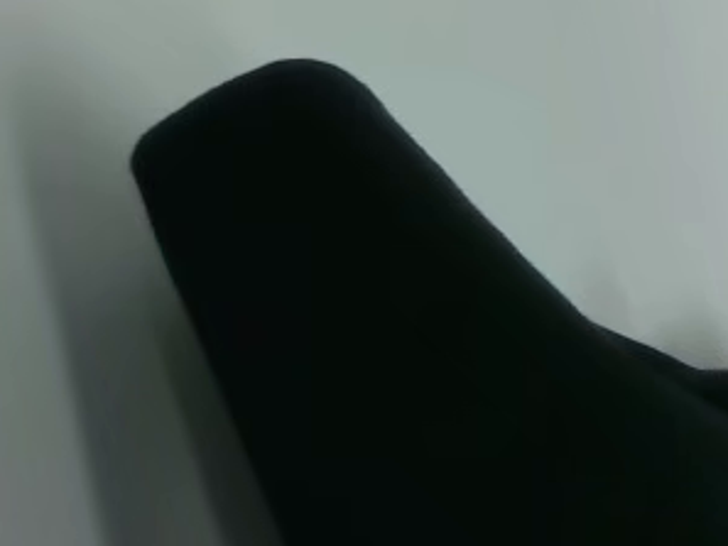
Q1. How far off is pixel column 327, row 18 from whoever took this picture in centimeters? Round it. Don't use digits.
A1. Twenty-nine centimetres

Q2. At what distance from the camera does pixel column 707, row 8 appear in centimeters? Round it. Don't use digits.
A2. Forty-six centimetres

Q3. How far back from the lens is pixel column 721, row 348 in centimeters? Round it. Don't use digits.
A3. Thirty-eight centimetres

